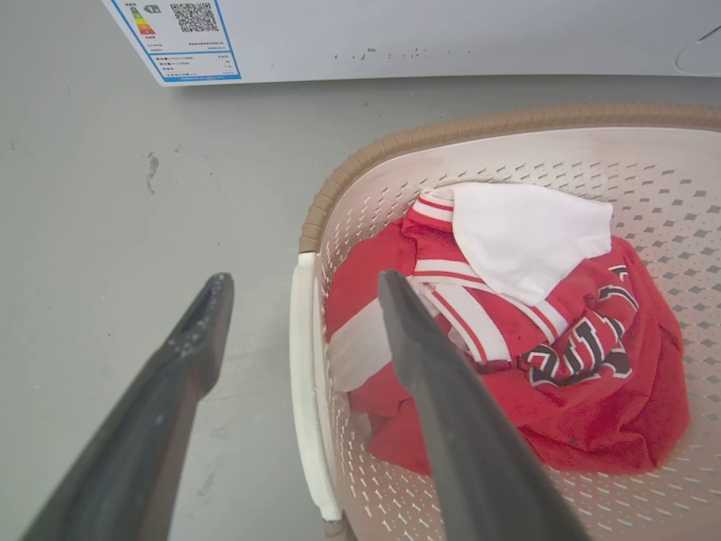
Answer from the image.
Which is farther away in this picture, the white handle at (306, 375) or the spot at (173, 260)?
The spot at (173, 260), by depth.
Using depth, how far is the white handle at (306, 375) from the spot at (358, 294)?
They're about 0.117 m apart.
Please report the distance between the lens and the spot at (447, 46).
Around 0.311 m.
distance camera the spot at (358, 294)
About 0.294 m from the camera.
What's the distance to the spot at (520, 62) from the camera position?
About 0.339 m from the camera.
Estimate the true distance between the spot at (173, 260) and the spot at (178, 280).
That's roughly 0.023 m.
